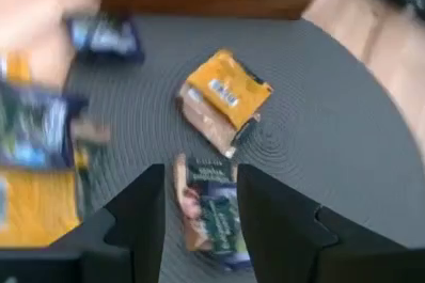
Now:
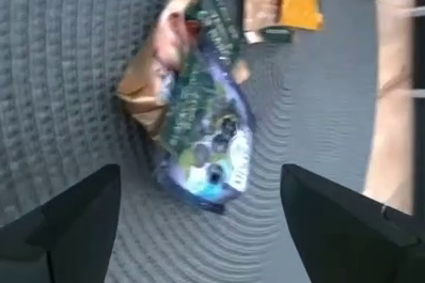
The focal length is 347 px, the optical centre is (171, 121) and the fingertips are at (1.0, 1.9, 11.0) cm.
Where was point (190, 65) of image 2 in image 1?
[207, 205]
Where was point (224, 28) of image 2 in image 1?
[210, 168]
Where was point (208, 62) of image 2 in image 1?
[216, 192]
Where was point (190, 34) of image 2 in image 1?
[197, 190]
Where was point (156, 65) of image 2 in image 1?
[192, 223]
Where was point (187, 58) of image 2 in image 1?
[203, 204]
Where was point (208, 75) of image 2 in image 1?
[221, 196]
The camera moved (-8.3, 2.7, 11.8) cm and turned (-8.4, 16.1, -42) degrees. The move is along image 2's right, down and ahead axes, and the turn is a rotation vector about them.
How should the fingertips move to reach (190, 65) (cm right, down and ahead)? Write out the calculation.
Same point in image 1: (207, 205)
Lens distortion: small
With the camera's turn undone = (207, 205) rotated by (8.4, -16.1, 42) degrees = (69, 126)
Disparity in x = 69 - 190 = -121 px
Pixels from centre = 69 - 171 = -102 px
Depth = (focal length · move right - pixels from centre · move ahead) / disparity = (347 · (-8.3) - (-102) · 11.8) / (-121) = (-2880.1 - (-1203.6)) / (-121) = -1676.5 / (-121) = 13.9 cm
Right of the camera = (x - centre x) · depth / focal length = (190 - 171) · 13.9 / 347 = 0.8 cm
Down from the camera = (y - centre y) · depth / focal length = (65 - 121) · 13.9 / 347 = -2.2 cm
Offset = (right, down, depth) - fingertips = (0.8, -2.2, 13.9) - (1.0, 1.9, 11.0) = (-0.2, -4.1, 2.9) cm
Between the fingers? no
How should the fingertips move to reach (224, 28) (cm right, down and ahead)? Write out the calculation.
Same point in image 1: (210, 168)
Lens distortion: small
With the camera's turn undone = (210, 168) rotated by (8.4, -16.1, 42) degrees = (96, 101)
Disparity in x = 96 - 224 = -128 px
Pixels from centre = 96 - 171 = -75 px
Depth = (focal length · move right - pixels from centre · move ahead) / disparity = (347 · (-8.3) - (-75) · 11.8) / (-128) = (-2880.1 - (-885)) / (-128) = -1995.1 / (-128) = 15.6 cm
Right of the camera = (x - centre x) · depth / focal length = (224 - 171) · 15.6 / 347 = 2.4 cm
Down from the camera = (y - centre y) · depth / focal length = (28 - 121) · 15.6 / 347 = -4.2 cm
Offset = (right, down, depth) - fingertips = (2.4, -4.2, 15.6) - (1.0, 1.9, 11.0) = (1.4, -6.1, 4.6) cm
Between the fingers? no
